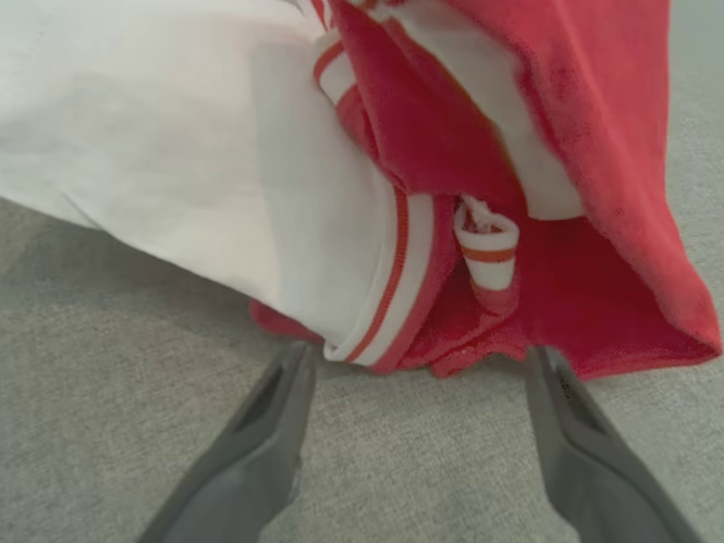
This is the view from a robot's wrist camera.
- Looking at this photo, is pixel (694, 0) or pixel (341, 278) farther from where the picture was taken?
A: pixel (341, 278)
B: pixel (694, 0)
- B
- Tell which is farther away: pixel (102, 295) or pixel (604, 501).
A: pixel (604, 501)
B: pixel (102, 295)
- B
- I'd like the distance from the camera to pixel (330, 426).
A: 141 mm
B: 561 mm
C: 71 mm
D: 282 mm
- A
